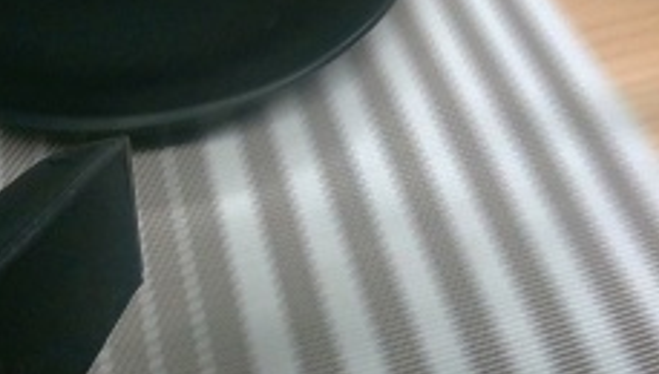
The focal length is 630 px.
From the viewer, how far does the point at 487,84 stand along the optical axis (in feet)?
0.737

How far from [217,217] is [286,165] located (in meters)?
0.028

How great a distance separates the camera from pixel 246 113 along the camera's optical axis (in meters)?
0.212

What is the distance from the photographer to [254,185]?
0.649ft

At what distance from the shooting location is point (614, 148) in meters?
0.213

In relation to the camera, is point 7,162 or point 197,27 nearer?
point 7,162

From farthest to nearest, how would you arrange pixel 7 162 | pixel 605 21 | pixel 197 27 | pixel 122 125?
1. pixel 605 21
2. pixel 197 27
3. pixel 7 162
4. pixel 122 125

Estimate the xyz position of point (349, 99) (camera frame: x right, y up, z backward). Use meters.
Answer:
(0.007, 0.031, -0.217)

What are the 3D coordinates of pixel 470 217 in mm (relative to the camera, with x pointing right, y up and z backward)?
(45, -9, -197)

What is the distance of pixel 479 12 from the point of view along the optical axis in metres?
0.243

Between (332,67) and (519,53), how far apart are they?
7.3 centimetres

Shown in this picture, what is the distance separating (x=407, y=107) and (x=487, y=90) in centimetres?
3.1

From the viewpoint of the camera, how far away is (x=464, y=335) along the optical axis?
178 mm

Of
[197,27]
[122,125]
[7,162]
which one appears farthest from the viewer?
[197,27]

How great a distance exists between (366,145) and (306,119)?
2.3 cm

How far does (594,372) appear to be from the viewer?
0.174 metres

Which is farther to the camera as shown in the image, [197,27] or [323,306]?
[197,27]

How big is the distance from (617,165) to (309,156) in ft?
0.345

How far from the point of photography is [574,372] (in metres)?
0.174

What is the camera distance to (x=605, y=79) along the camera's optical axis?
0.754ft

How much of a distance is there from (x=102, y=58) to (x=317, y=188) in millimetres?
84

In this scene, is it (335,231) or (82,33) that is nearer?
(335,231)

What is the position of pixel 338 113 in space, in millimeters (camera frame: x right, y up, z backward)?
(3, 25, -214)
